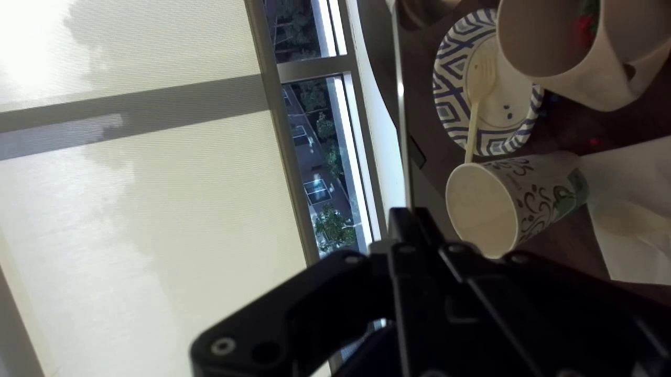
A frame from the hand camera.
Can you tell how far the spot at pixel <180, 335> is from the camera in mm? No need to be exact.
881 millimeters.
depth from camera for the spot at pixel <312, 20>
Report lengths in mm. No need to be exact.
1099 millimeters.
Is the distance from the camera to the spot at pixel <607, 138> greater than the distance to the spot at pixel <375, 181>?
No.
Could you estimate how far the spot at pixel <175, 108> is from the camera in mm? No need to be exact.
818 millimeters.
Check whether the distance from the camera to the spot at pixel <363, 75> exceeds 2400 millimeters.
No.
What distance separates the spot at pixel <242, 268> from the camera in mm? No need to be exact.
924 millimeters.
